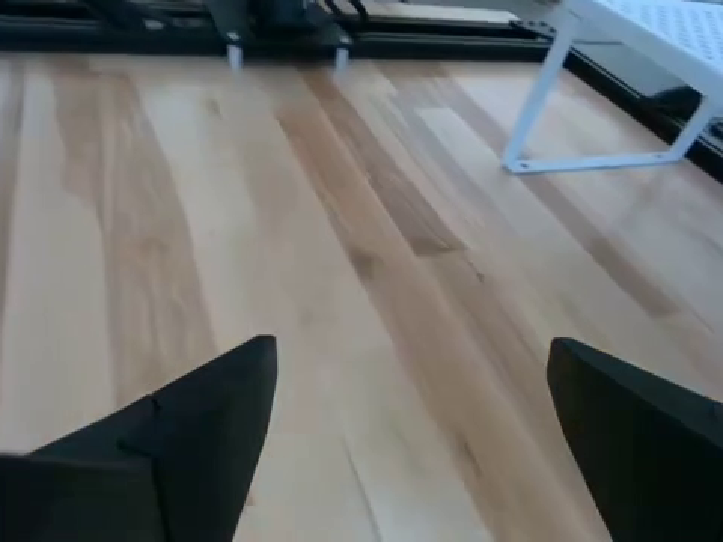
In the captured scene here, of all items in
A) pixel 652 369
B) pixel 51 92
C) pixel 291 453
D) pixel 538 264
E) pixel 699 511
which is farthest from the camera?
pixel 51 92

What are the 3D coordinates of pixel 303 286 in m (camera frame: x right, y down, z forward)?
(-0.032, 0.009, 0.274)

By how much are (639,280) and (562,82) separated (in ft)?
1.101

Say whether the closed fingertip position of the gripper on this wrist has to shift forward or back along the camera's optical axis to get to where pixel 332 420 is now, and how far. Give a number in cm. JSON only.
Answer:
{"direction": "forward", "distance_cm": 11.1}

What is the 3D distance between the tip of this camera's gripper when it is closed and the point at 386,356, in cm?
14.4

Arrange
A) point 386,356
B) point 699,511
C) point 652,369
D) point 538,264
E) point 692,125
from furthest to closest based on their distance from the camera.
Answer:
point 692,125 > point 538,264 > point 652,369 > point 386,356 > point 699,511

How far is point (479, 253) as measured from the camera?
0.322 m

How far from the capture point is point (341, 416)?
222 millimetres

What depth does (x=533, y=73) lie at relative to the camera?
1.885 feet

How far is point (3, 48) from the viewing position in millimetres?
392

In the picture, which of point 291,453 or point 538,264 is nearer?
point 291,453

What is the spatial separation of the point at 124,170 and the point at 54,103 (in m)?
0.097

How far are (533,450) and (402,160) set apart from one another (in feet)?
0.786

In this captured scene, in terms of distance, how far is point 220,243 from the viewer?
0.938 feet

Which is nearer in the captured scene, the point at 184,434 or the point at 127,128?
the point at 184,434

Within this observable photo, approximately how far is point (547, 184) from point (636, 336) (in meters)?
0.156

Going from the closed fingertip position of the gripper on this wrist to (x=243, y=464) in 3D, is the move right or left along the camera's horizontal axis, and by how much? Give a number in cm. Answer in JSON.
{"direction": "left", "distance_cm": 3.3}

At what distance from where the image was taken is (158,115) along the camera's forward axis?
14.50 inches

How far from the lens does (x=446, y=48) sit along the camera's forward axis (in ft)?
1.793

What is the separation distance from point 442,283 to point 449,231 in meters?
0.053

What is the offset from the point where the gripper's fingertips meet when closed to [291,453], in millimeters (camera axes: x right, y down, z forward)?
(-42, 58, 97)

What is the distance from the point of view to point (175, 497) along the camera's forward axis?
0.064 m

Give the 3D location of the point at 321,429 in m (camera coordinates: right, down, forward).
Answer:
(-0.018, 0.070, 0.216)

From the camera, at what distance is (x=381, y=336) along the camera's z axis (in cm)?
25.9

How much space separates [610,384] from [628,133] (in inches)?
20.21

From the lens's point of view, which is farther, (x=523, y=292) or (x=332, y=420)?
(x=523, y=292)

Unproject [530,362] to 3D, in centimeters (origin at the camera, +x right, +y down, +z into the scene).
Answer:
(9.3, 5.0, 26.5)
